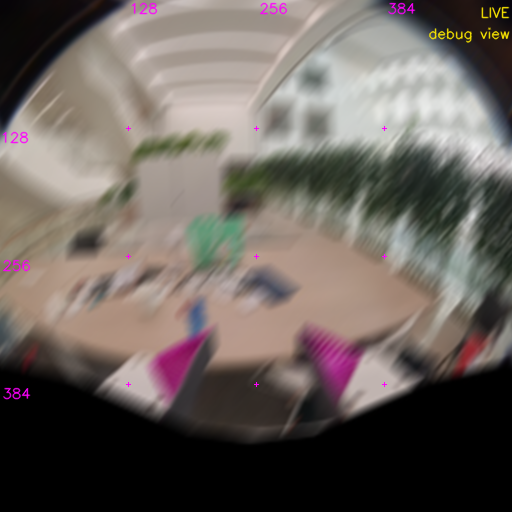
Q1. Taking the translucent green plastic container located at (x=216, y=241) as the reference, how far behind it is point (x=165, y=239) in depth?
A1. 0.37 metres.

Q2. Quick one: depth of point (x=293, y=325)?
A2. 0.67 metres.

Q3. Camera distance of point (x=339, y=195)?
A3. 3.09 metres.

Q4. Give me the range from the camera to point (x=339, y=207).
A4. 3.16 metres.

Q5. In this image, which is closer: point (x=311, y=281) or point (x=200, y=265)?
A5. Point (x=311, y=281).

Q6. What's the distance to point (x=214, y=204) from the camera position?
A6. 3.18 metres.

